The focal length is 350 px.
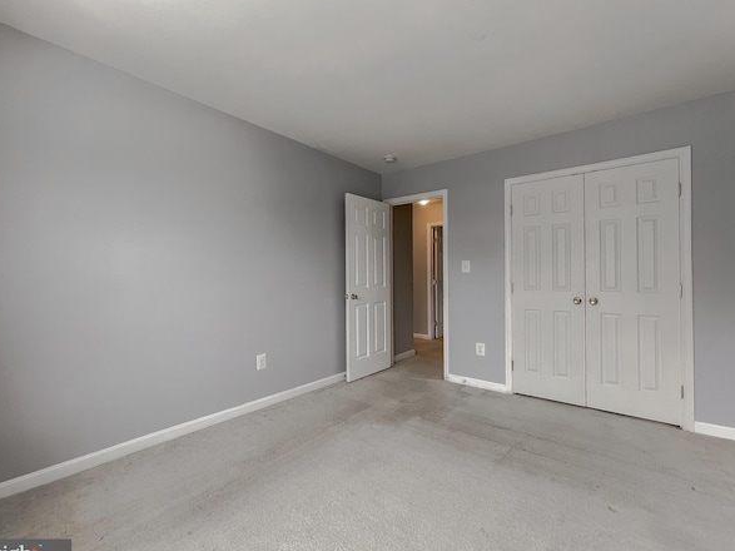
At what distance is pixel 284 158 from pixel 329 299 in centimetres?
144

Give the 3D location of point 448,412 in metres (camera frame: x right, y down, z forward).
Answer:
(0.66, 1.11, 2.84)

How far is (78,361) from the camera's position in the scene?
80.6 inches

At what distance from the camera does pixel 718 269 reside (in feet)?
7.75

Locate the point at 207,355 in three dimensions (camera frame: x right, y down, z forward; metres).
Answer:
(-1.19, 0.59, 2.63)

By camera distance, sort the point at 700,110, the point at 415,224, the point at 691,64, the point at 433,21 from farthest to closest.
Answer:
1. the point at 415,224
2. the point at 700,110
3. the point at 691,64
4. the point at 433,21

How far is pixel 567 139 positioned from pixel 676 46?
1.14 metres

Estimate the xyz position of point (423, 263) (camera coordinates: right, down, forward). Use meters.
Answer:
(0.98, -0.21, 6.05)

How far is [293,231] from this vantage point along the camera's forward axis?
10.7 ft

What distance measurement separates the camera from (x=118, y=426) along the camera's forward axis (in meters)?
2.20

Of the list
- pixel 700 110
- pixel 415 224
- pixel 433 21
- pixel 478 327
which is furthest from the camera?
pixel 415 224

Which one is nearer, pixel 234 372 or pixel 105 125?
pixel 105 125

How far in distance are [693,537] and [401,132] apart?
3.02 metres

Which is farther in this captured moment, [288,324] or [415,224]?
[415,224]

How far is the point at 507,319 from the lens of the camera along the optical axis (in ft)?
10.8

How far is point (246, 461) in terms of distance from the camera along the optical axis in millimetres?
2143

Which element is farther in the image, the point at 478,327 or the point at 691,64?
the point at 478,327

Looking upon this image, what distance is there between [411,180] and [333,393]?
2458 millimetres

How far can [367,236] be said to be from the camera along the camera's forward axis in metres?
3.84

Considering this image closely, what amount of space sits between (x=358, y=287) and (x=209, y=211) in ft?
5.44

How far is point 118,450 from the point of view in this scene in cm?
219

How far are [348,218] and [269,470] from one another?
2.35m

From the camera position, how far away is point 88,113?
2.07 m
